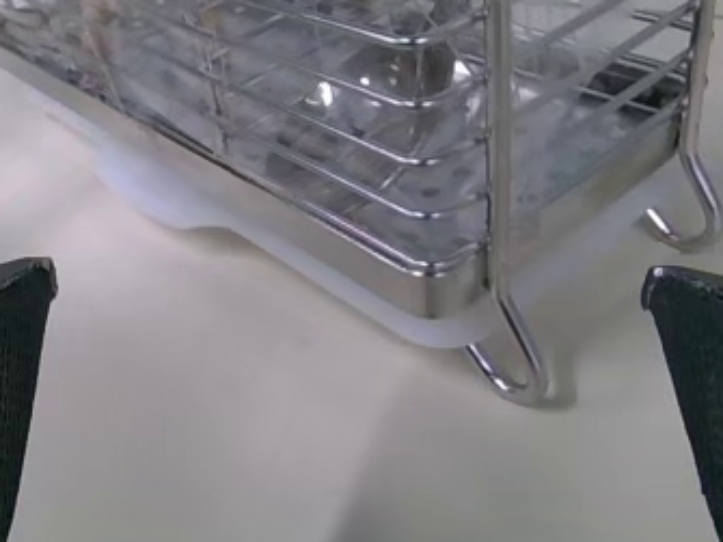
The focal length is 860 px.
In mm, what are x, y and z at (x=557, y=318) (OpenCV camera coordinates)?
(36, 9, 168)

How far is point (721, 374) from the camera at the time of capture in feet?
0.308

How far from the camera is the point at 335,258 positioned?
18.0cm

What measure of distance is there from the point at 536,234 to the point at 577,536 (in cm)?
6.1

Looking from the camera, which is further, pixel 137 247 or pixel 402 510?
pixel 137 247

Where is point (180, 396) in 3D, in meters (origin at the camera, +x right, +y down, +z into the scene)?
(-0.036, 0.025, 0.166)

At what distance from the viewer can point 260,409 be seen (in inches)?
6.38

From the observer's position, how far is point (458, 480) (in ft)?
0.480

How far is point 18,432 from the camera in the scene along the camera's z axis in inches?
3.34

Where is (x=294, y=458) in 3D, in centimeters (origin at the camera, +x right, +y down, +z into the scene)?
(-1.2, 3.3, 15.3)

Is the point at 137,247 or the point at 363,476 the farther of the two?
the point at 137,247

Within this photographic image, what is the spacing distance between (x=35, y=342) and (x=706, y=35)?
0.153m

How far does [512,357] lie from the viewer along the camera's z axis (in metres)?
0.161

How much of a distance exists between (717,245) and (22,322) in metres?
0.141

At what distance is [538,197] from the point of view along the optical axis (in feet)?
0.572

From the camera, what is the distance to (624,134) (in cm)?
18.9

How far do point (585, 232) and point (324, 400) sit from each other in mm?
66

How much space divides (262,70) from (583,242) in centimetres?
7.5

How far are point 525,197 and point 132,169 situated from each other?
0.359 ft

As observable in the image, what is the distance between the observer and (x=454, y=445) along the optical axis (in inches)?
5.96
